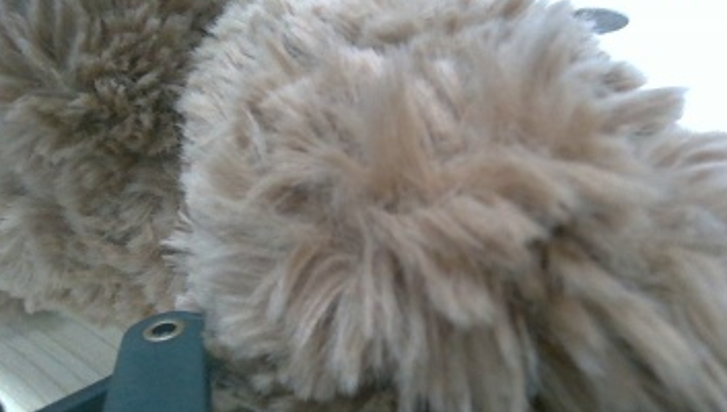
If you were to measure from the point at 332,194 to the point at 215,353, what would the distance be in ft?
0.116

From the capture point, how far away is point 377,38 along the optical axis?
81 millimetres

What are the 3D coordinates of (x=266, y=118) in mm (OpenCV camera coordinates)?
(-17, -15, 78)

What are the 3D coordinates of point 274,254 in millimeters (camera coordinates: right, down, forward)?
(-14, 8, 72)

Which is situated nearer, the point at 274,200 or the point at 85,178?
the point at 274,200

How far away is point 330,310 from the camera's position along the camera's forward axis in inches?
2.51

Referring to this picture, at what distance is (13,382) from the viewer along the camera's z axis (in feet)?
0.522

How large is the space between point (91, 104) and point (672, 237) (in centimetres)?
12.1

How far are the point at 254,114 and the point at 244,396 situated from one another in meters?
0.048

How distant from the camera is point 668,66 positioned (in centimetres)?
25.0

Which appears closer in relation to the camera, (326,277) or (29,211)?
(326,277)

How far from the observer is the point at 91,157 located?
11.4 centimetres

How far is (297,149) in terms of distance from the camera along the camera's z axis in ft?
0.238

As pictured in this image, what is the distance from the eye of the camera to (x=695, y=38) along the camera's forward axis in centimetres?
27.1

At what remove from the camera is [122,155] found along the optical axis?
0.372 ft

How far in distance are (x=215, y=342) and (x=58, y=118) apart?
0.075 meters

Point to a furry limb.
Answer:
(433, 211)

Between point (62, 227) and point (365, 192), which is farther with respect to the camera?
point (62, 227)
